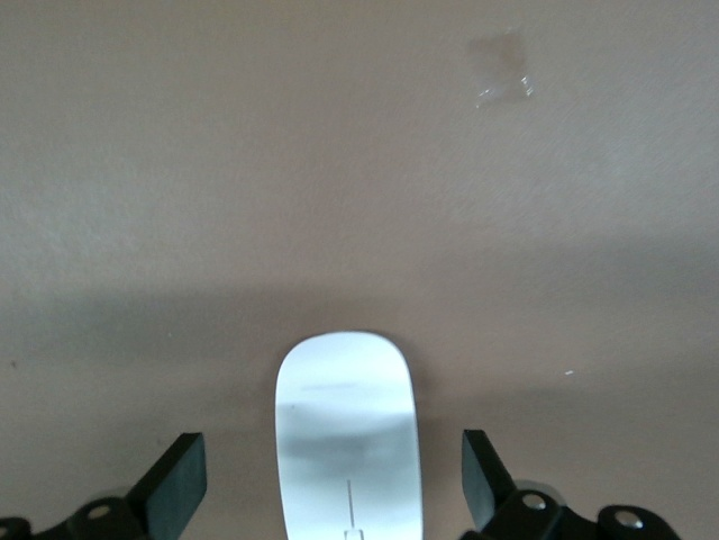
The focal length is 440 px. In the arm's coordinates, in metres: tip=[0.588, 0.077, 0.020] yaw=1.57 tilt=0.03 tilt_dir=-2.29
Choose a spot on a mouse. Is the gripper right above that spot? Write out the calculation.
Mouse: pixel (348, 428)
Going straight down, the gripper lands at: (338, 422)
Gap right in the picture: about 0.004 m
Gap up in the picture: about -0.002 m
Picture right, in the arm's axes = (cos(yaw), sin(yaw)) = (cos(1.57), sin(1.57)) = (0.001, 1.000)
Picture up, in the arm's axes = (-sin(yaw), cos(yaw)) = (-1.000, 0.001)
Move = gap right * picture right + gap up * picture up = 0.004 * (0.001, 1.000) + (-0.002) * (-1.000, 0.001) = (0.002, 0.004) m
New position = tip + move = (0.588, 0.077) + (0.002, 0.004) = (0.590, 0.081) m
Length of the move = sqrt(0.002^2 + 0.004^2) = 0.004 m
Lined up (within 0.02 m)? 0.004 < 0.02, so yes
